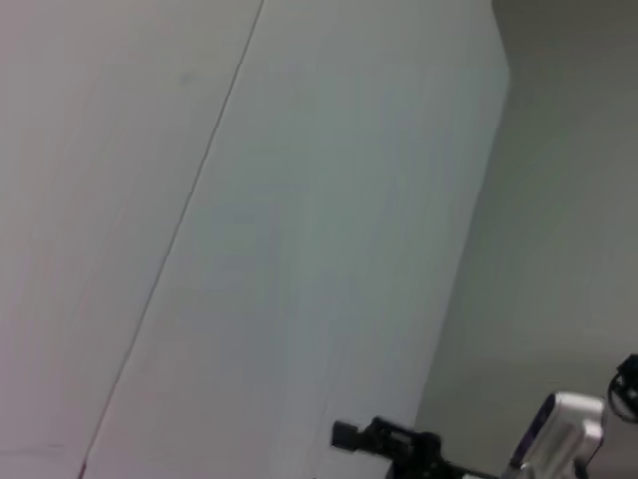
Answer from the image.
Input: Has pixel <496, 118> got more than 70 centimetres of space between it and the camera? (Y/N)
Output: Y.
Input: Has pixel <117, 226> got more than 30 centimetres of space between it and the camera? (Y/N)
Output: Y.
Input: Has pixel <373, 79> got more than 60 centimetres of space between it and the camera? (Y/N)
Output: Y.
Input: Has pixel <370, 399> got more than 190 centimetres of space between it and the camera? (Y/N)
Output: N.
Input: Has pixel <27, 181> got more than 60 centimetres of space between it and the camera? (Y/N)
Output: N.
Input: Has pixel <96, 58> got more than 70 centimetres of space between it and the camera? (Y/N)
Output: N.
